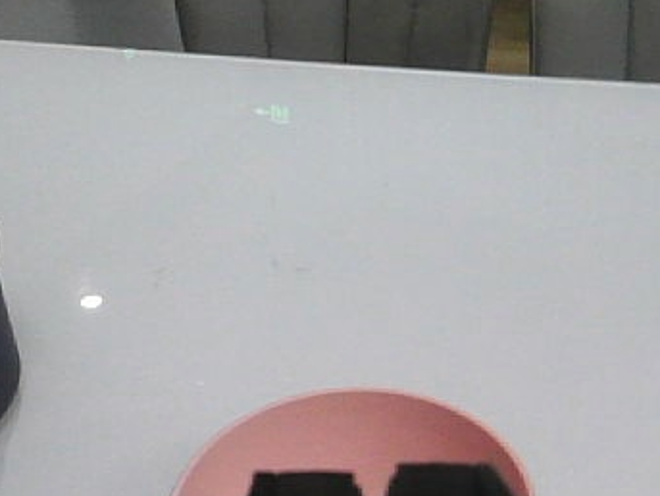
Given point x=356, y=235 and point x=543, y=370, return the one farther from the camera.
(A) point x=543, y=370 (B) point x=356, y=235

(B)

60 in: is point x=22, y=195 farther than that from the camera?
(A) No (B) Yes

(A)

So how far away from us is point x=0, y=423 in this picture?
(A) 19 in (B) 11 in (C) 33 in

(A)

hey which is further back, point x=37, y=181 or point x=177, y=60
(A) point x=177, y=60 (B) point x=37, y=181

(A)

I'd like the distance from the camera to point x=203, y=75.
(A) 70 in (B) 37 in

(B)

